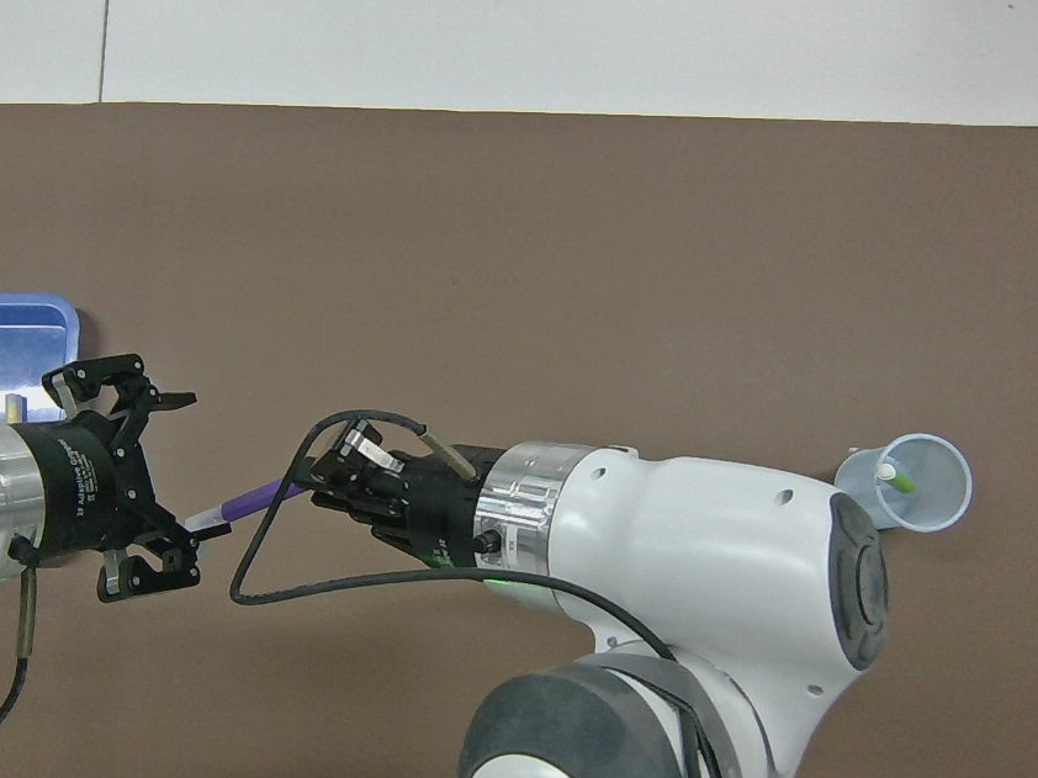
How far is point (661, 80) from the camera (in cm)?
94.1
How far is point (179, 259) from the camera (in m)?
0.907
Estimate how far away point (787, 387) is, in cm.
89.6
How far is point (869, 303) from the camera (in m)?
0.910
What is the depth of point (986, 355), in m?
0.898
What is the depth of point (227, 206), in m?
0.924
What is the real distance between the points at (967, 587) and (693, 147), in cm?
54.6
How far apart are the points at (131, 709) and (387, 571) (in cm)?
28.6
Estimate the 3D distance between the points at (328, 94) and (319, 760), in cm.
70.4
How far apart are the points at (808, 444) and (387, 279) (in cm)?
47.8
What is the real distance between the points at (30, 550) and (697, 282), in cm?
72.5
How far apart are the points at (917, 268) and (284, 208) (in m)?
0.694
